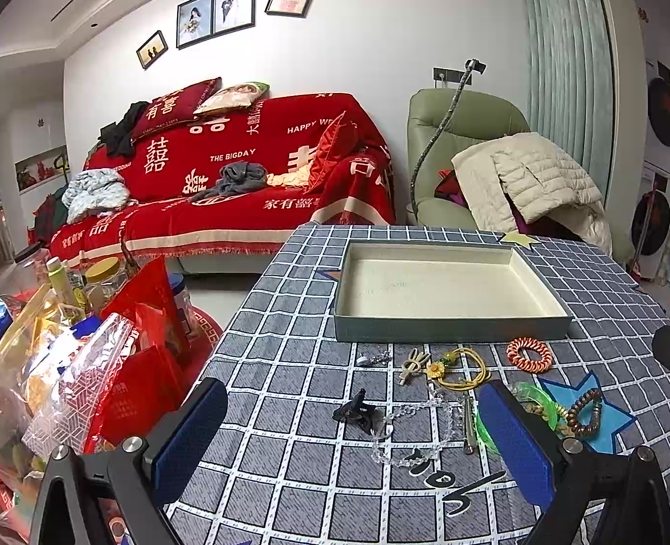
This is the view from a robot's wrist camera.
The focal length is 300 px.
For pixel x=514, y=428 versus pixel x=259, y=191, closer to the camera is pixel x=514, y=428.
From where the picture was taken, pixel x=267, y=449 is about twenty-one centimetres away.
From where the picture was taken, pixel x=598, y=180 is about one hundred one centimetres away.
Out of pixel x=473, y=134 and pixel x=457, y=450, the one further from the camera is pixel x=473, y=134.
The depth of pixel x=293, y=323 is thirty-six centimetres.
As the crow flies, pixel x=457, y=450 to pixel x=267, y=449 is fifteen centimetres.
